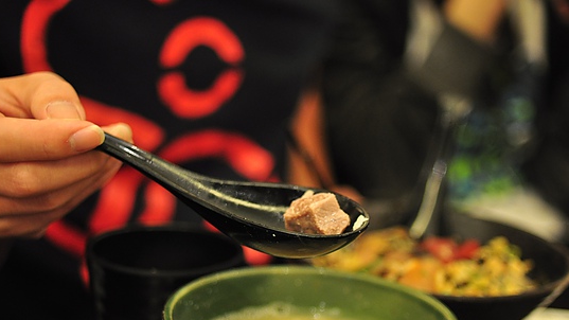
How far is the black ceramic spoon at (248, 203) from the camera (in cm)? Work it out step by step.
Edges: (97, 149), (368, 220)
Physical span across the line of sight ≈ 12.3 cm
Span in pixels = √((368 - 97)² + (220 - 149)²) = 280 px
Focal length ≈ 920 px
Distance from the camera = focal length · physical span / span in pixels = 920 · 12.3 / 280 = 40.4 cm
